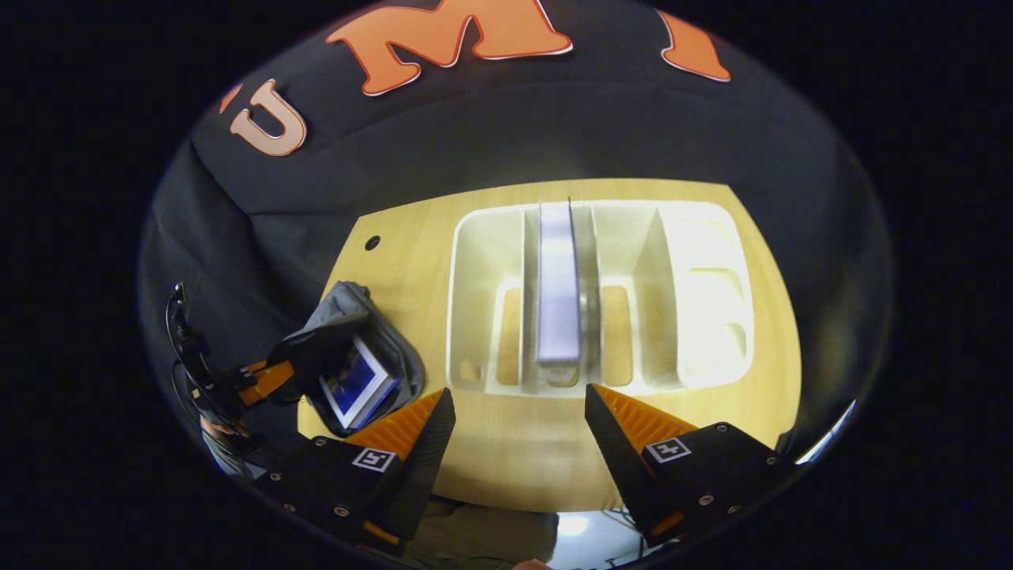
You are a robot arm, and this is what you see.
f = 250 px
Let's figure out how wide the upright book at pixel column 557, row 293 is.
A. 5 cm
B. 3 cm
B. 3 cm
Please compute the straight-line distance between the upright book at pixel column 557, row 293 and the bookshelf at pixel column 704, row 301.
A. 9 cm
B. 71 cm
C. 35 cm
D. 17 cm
D. 17 cm
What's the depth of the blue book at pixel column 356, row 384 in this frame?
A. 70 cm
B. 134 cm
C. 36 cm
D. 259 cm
C. 36 cm
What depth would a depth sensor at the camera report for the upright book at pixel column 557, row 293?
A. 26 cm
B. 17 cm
B. 17 cm
